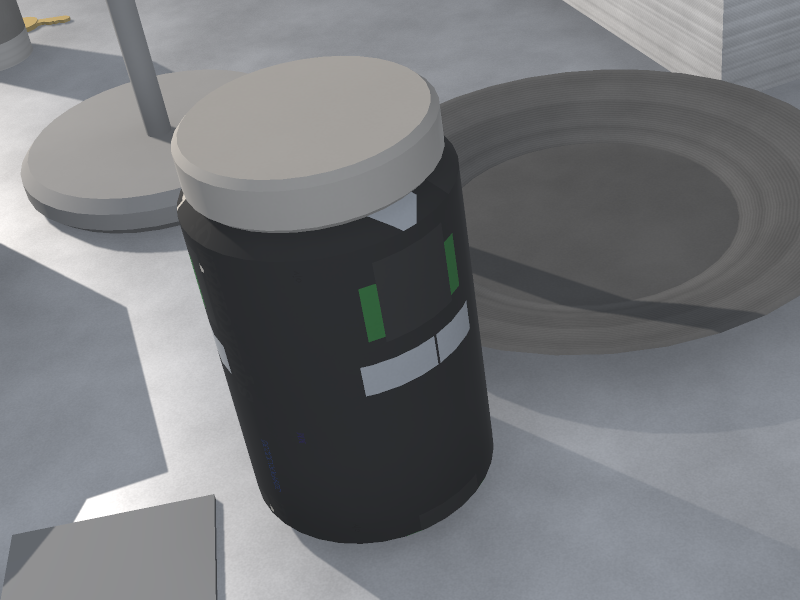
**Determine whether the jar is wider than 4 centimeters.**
Yes.

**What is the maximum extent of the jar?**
It measures roughly 13.9 centimeters.

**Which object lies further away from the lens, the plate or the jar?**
I'd go with the plate.

